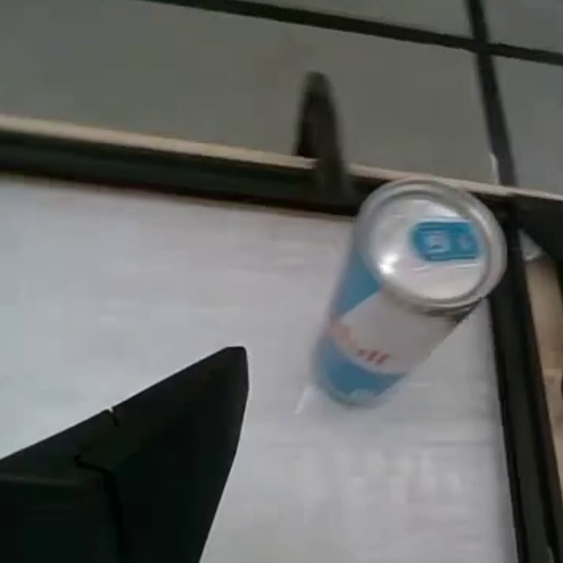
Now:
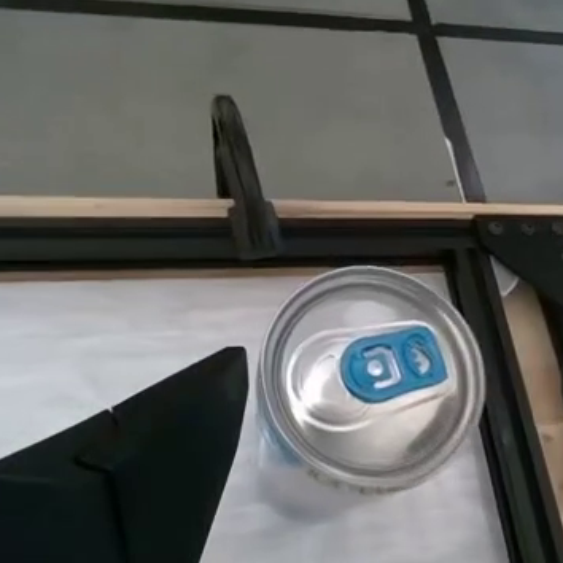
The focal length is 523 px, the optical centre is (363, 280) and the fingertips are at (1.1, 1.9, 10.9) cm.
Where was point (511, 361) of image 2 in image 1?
[526, 313]
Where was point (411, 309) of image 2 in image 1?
[459, 214]
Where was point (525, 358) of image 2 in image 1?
[539, 314]
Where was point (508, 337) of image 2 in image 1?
[526, 293]
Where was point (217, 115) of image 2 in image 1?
[313, 88]
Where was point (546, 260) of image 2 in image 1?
out of view
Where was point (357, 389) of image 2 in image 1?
[418, 251]
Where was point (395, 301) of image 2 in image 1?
[448, 206]
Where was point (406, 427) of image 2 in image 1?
[447, 278]
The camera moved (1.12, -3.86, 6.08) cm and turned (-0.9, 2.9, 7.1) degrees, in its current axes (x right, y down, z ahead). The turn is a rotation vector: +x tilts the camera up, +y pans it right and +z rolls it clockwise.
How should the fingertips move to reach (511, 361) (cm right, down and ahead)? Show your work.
Match in image 1: (526, 313)
Lens distortion: small
Corrected for the turn = (526, 313) rotated by (0.9, -2.9, -7.1) degrees = (500, 286)
Disparity in y = 286 - 361 = -75 px
Pixels from centre = 286 - 280 = 6 px
Depth = (focal length × move down - pixels from centre × move ahead) / disparity = (523 × (-3.86) - 6 × 6.08) / (-75) = (-2018.78 - 36.48) / (-75) = -2055.26 / (-75) = 27.4 cm
Right of the camera = (x - centre x) × depth / focal length = (511 - 363) × 27.4 / 523 = 7.8 cm
Down from the camera = (y - centre y) × depth / focal length = (361 - 280) × 27.4 / 523 = 4.2 cm
From the fingertips = (right, down, depth) - fingertips = (7.8, 4.2, 27.4) - (1.1, 1.9, 10.9) = (6.7, 2.3, 16.5) cm
Between the fingers? no
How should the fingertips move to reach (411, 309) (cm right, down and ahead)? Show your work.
Match in image 1: (459, 214)
Lens distortion: small
Corrected for the turn = (459, 214) rotated by (0.9, -2.9, -7.1) degrees = (423, 197)
Disparity in y = 197 - 309 = -112 px
Pixels from centre = 197 - 280 = -83 px
Depth = (focal length × move down - pixels from centre × move ahead) / disparity = (523 × (-3.86) - (-83) × 6.08) / (-112) = (-2018.78 - (-504.64)) / (-112) = -1514.14 / (-112) = 13.5 cm
Right of the camera = (x - centre x) × depth / focal length = (411 - 363) × 13.5 / 523 = 1.2 cm
Down from the camera = (y - centre y) × depth / focal length = (309 - 280) × 13.5 / 523 = 0.7 cm
From the fingertips = (right, down, depth) - fingertips = (1.2, 0.7, 13.5) - (1.1, 1.9, 10.9) = (0.1, -1.2, 2.6) cm
Between the fingers? no
